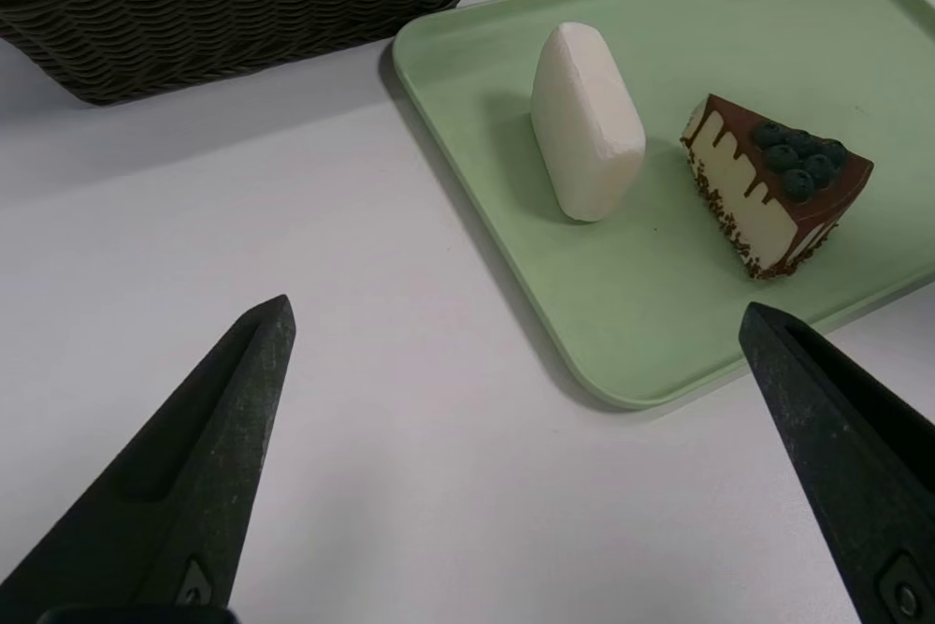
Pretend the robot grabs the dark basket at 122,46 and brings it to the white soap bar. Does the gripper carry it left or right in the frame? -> right
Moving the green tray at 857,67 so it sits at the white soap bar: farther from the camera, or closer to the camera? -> closer
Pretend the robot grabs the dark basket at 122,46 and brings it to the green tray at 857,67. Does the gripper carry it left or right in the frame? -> right
